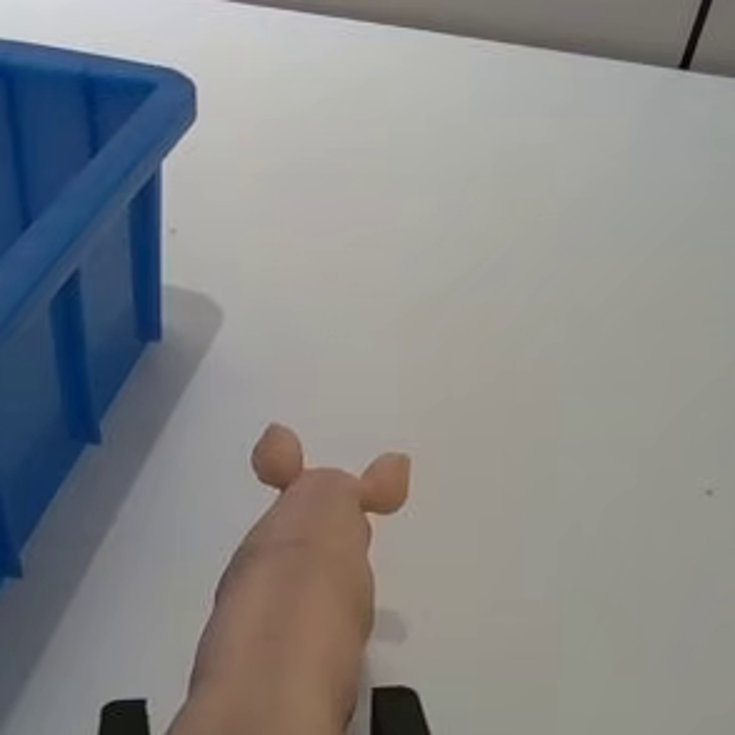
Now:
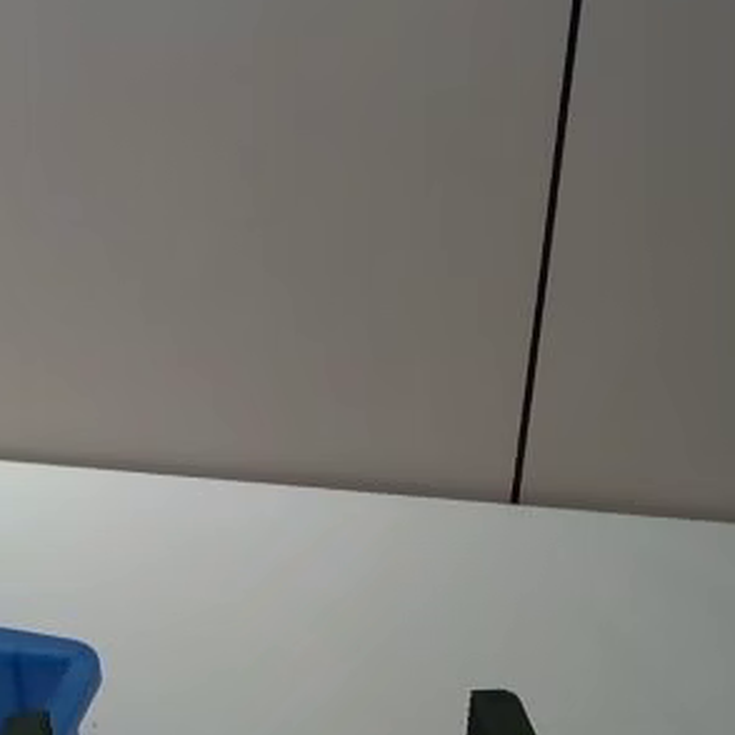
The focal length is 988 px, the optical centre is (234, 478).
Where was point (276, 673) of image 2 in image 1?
[387, 203]
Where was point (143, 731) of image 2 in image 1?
[228, 242]
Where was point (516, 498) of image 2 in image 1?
[687, 64]
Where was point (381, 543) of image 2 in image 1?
[519, 92]
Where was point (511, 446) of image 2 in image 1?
[694, 1]
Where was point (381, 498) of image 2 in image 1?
[521, 50]
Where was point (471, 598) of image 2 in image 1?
[624, 155]
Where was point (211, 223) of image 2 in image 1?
out of view
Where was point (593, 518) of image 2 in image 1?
out of view
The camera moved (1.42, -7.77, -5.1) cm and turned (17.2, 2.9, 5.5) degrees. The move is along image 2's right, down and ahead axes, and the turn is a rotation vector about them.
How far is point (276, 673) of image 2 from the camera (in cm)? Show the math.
Same point in image 1: (387, 203)
Lens distortion: small
With the camera's turn undone = (387, 203) rotated by (-17.2, -2.9, -5.5) degrees = (319, 496)
Disparity in y = 496 - 673 = -177 px
Pixels from centre = 496 - 478 = 18 px
Depth = (focal length * move down - pixels from centre * move ahead) / disparity = (988 * (-7.77) - 18 * (-5.1)) / (-177) = (-7676.76 - (-91.8)) / (-177) = -7584.96 / (-177) = 42.9 cm
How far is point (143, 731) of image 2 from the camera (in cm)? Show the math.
Same point in image 1: (228, 242)
Lens distortion: small
With the camera's turn undone = (228, 242) rotated by (-17.2, -2.9, -5.5) degrees = (170, 546)
Disparity in y = 546 - 731 = -185 px
Pixels from centre = 546 - 478 = 68 px
Depth = (focal length * move down - pixels from centre * move ahead) / disparity = (988 * (-7.77) - 68 * (-5.1)) / (-185) = (-7676.76 - (-346.8)) / (-185) = -7329.96 / (-185) = 39.6 cm
